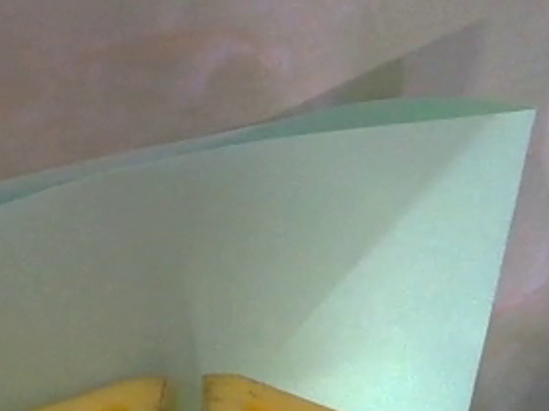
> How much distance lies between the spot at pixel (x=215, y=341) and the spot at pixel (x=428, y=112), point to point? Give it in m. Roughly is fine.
It comes to 0.04 meters.
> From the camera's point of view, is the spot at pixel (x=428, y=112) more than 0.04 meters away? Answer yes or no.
yes
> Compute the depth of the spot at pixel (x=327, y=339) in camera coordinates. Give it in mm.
Approximately 108 millimeters.
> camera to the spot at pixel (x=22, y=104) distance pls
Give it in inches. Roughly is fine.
Maybe 3 inches.
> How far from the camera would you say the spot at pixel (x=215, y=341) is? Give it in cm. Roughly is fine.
The spot at pixel (x=215, y=341) sits about 10 centimeters away.
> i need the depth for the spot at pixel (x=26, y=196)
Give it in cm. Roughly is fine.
It's roughly 7 centimeters from the lens.
